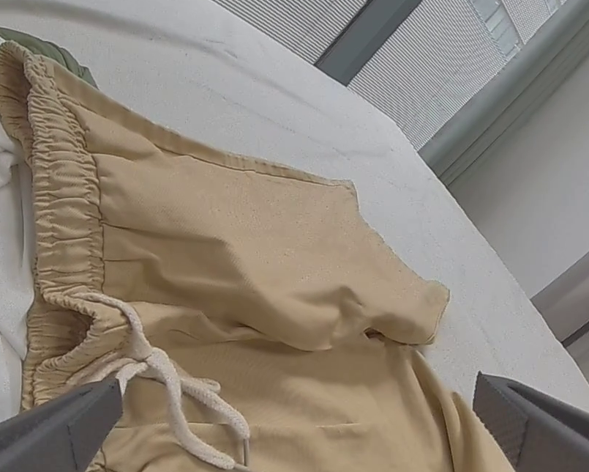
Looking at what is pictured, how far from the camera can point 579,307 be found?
200.0cm

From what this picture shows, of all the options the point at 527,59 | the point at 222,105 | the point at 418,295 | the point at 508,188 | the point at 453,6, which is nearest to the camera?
the point at 418,295

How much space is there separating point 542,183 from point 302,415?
2.063 metres

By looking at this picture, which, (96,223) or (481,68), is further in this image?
(481,68)

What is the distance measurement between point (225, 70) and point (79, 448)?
0.579m

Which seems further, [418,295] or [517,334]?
[517,334]

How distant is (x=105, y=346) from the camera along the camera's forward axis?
14.0 centimetres

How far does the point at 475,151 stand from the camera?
1862 mm

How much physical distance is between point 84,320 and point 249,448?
0.372ft

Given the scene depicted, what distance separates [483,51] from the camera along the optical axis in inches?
61.25

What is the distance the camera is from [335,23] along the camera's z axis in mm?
1323

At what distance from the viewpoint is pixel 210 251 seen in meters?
0.183

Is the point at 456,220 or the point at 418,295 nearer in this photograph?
the point at 418,295

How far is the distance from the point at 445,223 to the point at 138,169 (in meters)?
0.854

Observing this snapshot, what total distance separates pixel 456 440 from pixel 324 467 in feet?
0.518

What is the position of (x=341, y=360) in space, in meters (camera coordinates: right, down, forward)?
(0.037, 0.098, 0.294)

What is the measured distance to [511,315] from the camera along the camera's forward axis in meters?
0.754

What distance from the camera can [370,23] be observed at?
1297 mm

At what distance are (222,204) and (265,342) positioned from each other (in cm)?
13.7

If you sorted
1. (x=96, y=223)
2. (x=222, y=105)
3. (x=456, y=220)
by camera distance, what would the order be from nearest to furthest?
(x=96, y=223)
(x=222, y=105)
(x=456, y=220)

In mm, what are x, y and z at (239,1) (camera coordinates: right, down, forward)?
(-185, -778, 1113)

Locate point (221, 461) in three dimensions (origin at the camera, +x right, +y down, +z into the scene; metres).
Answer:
(-0.036, 0.115, 0.177)

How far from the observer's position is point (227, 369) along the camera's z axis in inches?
8.57
